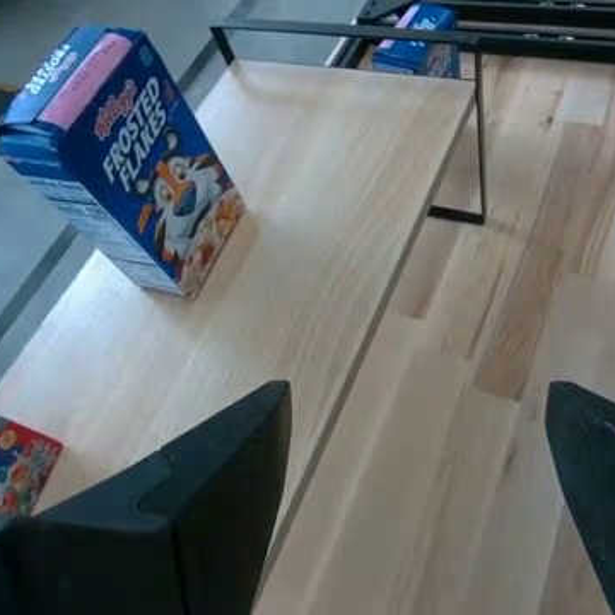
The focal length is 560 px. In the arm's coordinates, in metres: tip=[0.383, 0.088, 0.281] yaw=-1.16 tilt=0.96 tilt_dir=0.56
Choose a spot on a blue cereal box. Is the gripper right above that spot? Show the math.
Blue cereal box: at (105, 142)
Going straight down, the gripper lands at: (491, 594)
Offset right in the picture: about -0.134 m
Offset up in the picture: about 0.148 m
Picture right, in the arm's axes = (cos(yaw), sin(yaw)) = (cos(-1.16), sin(-1.16)) = (0.399, -0.917)
Picture up, in the arm's axes = (-sin(yaw), cos(yaw)) = (0.917, 0.399)
Move = offset right * picture right + offset up * picture up = -0.134 * (0.399, -0.917) + 0.148 * (0.917, 0.399) = (0.082, 0.182) m
Target = tip + move = (0.383, 0.088) + (0.082, 0.182) = (0.465, 0.270) m
Distance to move = sqrt(0.082^2 + 0.182^2) = 0.200 m
Lined up (within 0.02 m)? 0.200 >= 0.02, so no
